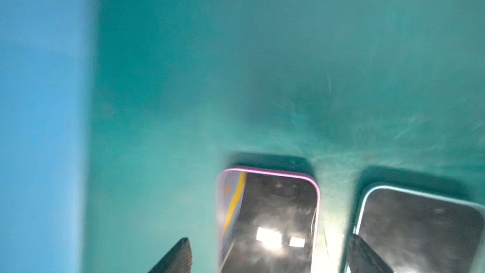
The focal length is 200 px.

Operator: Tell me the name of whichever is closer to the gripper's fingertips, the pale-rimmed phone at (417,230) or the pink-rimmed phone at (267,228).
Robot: The pink-rimmed phone
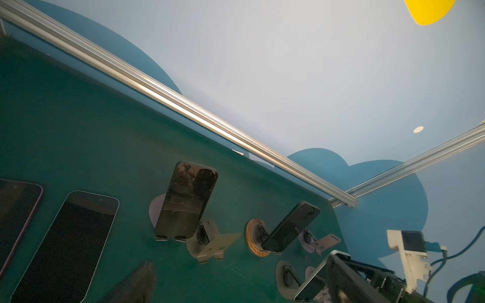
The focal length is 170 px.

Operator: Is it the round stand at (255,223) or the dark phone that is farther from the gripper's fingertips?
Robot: The round stand
